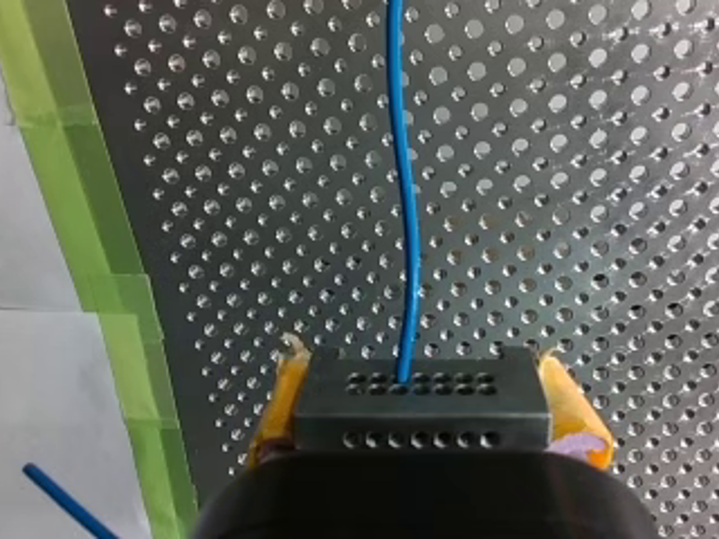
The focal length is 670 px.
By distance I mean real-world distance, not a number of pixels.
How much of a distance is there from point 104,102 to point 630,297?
31.5 cm

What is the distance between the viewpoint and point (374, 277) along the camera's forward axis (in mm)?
403

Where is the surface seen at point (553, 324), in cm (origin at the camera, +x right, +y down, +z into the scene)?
(11.4, 3.2, 39.0)

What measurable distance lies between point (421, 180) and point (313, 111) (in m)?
0.069

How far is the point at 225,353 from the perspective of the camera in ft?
1.452

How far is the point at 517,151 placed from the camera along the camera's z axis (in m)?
0.357

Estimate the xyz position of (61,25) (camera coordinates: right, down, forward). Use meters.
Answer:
(-0.159, -0.131, 0.382)

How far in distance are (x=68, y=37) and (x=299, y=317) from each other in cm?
20.0

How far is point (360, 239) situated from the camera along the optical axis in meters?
0.394

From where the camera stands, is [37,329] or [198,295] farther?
[37,329]

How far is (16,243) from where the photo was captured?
17.40 inches

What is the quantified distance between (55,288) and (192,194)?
12.1cm

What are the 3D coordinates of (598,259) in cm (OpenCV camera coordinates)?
(13.3, -0.6, 36.9)

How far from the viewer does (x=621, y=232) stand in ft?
1.190

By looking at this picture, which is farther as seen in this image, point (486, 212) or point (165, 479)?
point (165, 479)

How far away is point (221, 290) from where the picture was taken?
1.395 ft

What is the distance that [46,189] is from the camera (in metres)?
0.422

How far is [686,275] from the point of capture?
0.363m

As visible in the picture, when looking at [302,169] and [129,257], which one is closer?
[302,169]

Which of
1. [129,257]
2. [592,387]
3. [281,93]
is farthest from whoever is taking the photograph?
[129,257]

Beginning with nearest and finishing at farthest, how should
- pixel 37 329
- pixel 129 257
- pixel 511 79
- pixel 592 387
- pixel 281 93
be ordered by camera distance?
pixel 511 79 → pixel 281 93 → pixel 592 387 → pixel 129 257 → pixel 37 329

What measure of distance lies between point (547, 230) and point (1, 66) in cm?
31.8
